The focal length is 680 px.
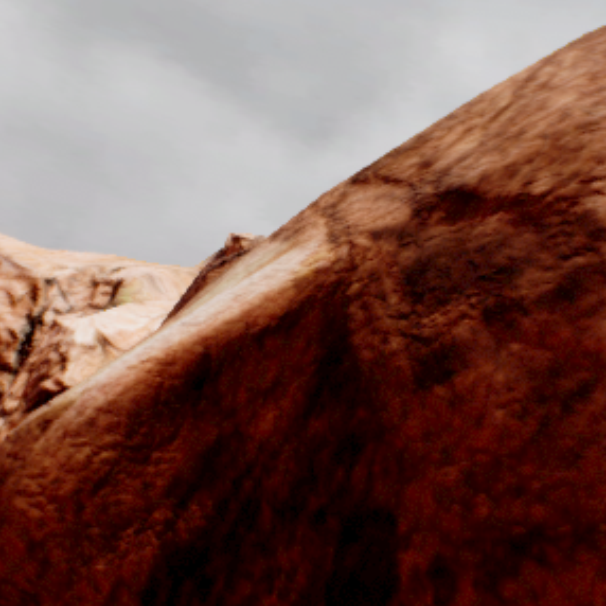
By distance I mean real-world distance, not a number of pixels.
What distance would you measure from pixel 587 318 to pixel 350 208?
152 cm

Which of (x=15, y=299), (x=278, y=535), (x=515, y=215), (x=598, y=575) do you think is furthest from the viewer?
(x=15, y=299)

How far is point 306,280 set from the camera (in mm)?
3020

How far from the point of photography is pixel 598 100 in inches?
113

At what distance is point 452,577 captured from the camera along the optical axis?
210cm

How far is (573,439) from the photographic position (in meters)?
1.99

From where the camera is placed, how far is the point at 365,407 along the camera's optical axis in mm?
2543

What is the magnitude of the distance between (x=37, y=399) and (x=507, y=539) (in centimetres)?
2849

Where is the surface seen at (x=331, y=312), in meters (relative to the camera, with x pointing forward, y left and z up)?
(2.87, -0.12, -0.04)

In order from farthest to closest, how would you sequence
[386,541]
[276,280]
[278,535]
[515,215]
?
[276,280]
[278,535]
[515,215]
[386,541]

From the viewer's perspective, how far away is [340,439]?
2.58m

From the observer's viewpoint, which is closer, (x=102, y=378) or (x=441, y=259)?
(x=441, y=259)

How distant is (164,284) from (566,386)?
36906 mm

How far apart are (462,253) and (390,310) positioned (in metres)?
0.35

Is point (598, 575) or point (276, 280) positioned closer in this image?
point (598, 575)

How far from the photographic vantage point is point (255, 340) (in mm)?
3041

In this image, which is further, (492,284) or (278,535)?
(278,535)

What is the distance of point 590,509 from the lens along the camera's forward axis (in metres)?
1.90

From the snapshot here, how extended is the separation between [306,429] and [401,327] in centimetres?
58

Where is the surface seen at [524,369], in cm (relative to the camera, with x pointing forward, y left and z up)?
(215, -70, -21)

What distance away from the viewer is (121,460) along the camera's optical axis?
313 centimetres

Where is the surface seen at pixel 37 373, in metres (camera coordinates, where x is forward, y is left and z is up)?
(29.43, 11.50, -3.06)

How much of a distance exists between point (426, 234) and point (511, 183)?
38 cm
